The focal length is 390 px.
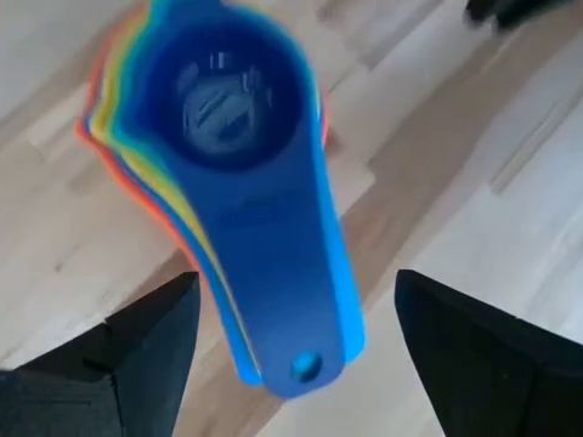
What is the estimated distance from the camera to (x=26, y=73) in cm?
17.3

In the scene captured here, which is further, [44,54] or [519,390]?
[44,54]

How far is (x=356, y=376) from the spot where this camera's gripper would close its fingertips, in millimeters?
110

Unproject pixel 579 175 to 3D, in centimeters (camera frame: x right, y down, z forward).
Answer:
(17.0, -2.5, 24.3)

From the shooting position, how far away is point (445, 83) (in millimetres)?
227

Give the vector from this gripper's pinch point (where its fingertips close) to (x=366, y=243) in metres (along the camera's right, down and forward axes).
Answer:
(0.035, -0.006, 0.096)

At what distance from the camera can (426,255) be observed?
0.699 ft

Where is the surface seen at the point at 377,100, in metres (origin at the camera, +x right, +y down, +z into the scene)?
(0.046, -0.064, 0.216)

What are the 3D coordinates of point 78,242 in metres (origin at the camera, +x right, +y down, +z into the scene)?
(-0.097, 0.011, 0.172)

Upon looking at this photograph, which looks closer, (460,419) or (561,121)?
(460,419)

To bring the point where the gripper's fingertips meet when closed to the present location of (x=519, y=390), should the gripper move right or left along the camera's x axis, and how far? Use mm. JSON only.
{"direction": "right", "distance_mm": 33}

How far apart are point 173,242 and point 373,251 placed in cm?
10.1

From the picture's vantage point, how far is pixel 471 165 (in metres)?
0.226

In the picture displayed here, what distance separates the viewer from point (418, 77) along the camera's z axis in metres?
0.224

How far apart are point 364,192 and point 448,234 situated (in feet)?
0.172

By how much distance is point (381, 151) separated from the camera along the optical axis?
21.3cm

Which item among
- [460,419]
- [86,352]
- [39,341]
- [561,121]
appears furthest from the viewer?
[561,121]

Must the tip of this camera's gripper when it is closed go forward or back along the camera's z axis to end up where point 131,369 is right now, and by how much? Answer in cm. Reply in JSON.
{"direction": "back", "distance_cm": 4.8}

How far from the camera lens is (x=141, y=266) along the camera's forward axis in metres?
0.177

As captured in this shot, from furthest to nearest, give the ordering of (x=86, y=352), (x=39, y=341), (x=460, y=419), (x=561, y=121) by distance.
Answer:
(x=561, y=121) → (x=39, y=341) → (x=460, y=419) → (x=86, y=352)

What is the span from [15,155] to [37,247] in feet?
0.140

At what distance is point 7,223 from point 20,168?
1.01 inches

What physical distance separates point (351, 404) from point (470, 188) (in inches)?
5.18

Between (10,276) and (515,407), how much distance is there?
0.187m

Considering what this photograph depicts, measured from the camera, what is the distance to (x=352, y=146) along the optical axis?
0.209m

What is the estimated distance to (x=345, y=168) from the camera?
20.7cm

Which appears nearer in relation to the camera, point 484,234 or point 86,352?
point 86,352
